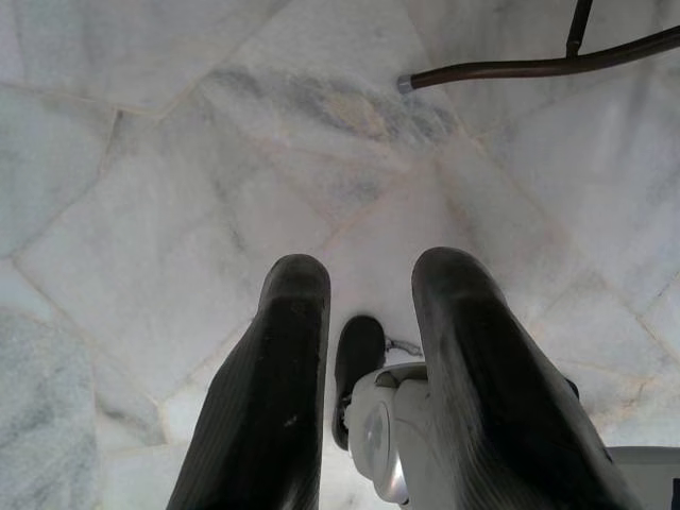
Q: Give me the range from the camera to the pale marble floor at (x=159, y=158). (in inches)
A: 25.6
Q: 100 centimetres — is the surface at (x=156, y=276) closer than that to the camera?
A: Yes
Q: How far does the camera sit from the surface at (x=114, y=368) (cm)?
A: 63.4
